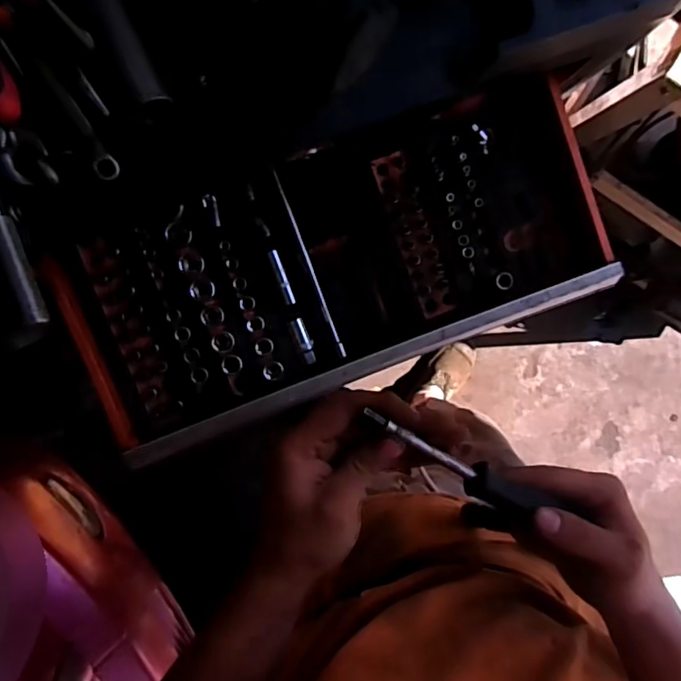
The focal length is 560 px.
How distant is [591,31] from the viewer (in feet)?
1.50

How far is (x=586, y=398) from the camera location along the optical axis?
4.476 feet

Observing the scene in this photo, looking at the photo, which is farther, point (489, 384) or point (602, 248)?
point (489, 384)

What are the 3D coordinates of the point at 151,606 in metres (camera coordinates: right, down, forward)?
(-0.267, 0.376, 0.797)

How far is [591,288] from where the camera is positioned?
626 mm

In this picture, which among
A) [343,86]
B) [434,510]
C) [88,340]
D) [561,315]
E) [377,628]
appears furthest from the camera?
[561,315]

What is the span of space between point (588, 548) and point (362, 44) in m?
0.37

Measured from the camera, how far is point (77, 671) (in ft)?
2.10

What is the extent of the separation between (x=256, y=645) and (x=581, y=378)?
1.20 metres

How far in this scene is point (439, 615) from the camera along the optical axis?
1.229ft

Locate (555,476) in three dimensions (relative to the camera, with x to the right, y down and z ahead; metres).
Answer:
(0.142, 0.090, 0.373)

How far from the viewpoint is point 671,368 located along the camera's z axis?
53.54 inches

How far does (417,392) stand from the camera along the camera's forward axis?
4.230 ft

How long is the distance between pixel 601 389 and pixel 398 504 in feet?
3.27

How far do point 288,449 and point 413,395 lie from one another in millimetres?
993

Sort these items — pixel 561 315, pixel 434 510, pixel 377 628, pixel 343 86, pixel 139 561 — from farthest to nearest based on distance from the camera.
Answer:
pixel 561 315 → pixel 139 561 → pixel 434 510 → pixel 343 86 → pixel 377 628

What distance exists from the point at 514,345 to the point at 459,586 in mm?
1017

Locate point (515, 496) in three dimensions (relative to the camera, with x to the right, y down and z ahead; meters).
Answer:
(0.110, 0.098, 0.355)

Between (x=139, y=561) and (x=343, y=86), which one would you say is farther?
(x=139, y=561)

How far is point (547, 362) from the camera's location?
136.4 centimetres

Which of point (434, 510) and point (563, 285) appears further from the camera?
point (563, 285)

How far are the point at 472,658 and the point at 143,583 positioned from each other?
640mm

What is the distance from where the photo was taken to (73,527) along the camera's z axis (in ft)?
2.49
